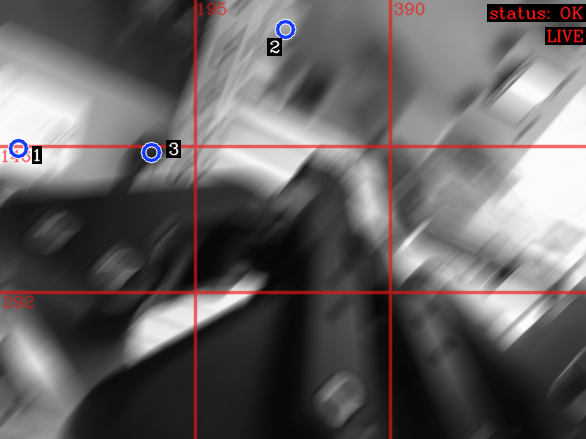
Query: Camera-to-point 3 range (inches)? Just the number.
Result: 8.3
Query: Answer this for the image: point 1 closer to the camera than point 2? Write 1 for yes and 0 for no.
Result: 1
